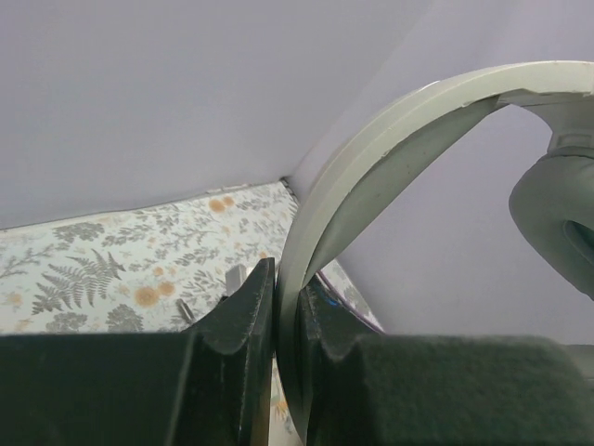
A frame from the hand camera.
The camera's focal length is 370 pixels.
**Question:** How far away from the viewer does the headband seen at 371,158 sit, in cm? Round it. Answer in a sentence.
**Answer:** From the viewpoint of this photo, the headband seen at 371,158 is 11 cm away.

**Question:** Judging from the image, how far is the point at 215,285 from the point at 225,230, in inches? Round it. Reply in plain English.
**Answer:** Straight-line distance, the point at 215,285 to the point at 225,230: 6 in.

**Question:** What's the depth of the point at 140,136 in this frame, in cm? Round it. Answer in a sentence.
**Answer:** The camera sees the point at 140,136 at a depth of 62 cm.

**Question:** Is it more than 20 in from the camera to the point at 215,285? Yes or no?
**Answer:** Yes.

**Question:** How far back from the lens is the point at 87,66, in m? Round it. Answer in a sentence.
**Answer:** Seen from the camera, the point at 87,66 lies at a depth of 0.46 m.

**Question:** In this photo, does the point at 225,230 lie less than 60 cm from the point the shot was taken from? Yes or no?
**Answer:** No.

